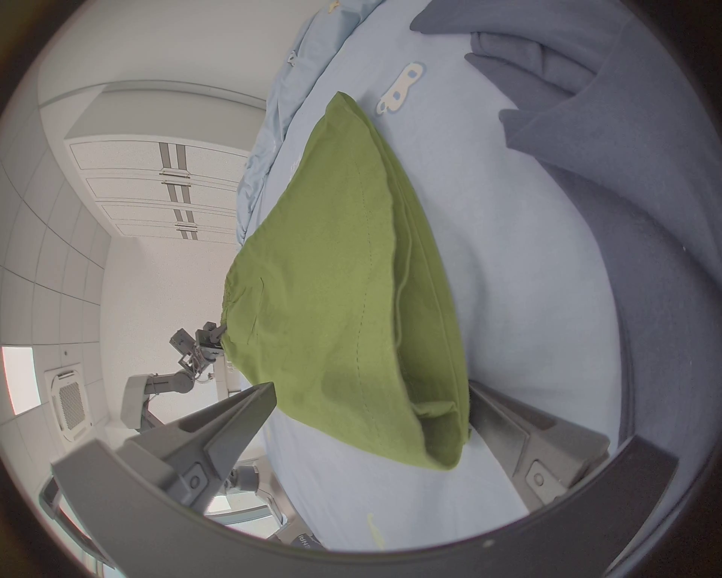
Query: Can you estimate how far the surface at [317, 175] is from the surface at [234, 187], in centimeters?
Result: 158.2 cm
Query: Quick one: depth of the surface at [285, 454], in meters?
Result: 0.277 m
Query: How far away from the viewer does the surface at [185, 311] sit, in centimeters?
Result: 236.6 cm
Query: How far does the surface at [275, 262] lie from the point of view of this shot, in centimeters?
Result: 21.8 cm
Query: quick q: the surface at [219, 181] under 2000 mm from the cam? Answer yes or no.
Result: yes
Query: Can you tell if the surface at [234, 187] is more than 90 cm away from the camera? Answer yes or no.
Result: yes
